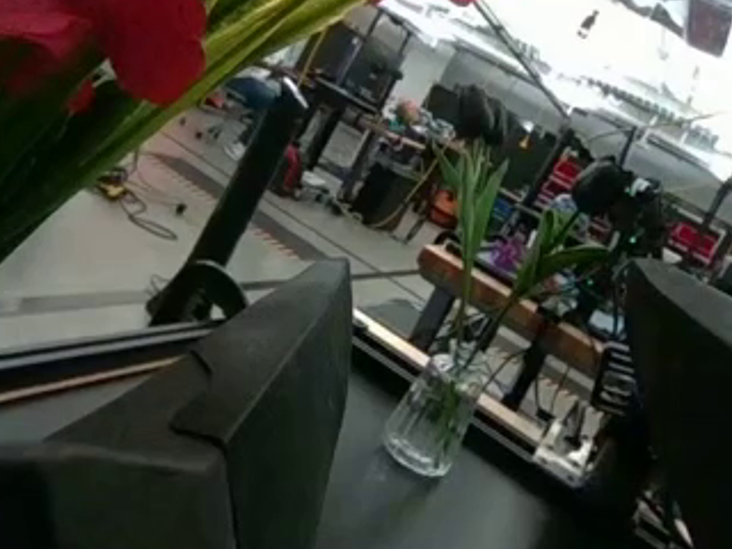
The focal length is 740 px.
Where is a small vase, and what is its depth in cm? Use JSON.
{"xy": [428, 424], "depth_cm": 65.6}
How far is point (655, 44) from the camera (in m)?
5.441
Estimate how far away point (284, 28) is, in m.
0.161
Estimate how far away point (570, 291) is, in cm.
195.7
